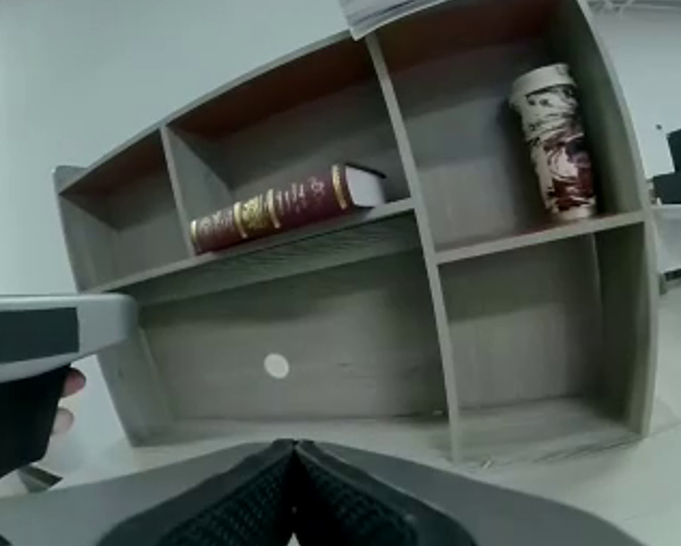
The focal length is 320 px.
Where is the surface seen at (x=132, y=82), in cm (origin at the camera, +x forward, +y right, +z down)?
(56.6, -44.4, -42.1)

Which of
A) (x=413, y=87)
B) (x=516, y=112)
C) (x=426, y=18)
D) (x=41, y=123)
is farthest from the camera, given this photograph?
(x=41, y=123)

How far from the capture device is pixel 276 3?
0.476 m

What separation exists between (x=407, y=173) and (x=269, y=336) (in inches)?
14.75

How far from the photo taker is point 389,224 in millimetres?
470

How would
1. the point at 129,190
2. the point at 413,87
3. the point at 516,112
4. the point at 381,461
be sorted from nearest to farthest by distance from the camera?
the point at 381,461 < the point at 516,112 < the point at 413,87 < the point at 129,190

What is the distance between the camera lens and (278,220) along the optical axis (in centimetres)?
33.0

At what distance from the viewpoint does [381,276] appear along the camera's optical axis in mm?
504

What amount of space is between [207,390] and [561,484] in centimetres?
62.3

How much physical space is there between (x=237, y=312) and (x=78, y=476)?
0.454m

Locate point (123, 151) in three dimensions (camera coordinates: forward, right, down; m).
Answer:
(0.439, -0.345, -0.199)

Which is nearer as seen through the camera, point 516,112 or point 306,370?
point 516,112

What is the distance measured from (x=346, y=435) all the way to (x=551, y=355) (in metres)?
0.345

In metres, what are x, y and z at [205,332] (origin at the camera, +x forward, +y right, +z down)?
(0.602, -0.266, 0.117)

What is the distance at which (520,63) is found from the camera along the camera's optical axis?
401 millimetres

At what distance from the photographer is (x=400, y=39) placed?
35.7cm

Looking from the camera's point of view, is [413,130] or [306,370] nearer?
[413,130]

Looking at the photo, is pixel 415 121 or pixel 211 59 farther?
pixel 211 59

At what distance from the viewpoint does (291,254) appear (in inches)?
20.28

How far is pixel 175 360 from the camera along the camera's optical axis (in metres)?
0.633

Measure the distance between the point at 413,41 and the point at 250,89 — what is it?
22.1 centimetres

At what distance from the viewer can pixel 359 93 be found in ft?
1.500

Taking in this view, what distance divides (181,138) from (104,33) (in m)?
0.531
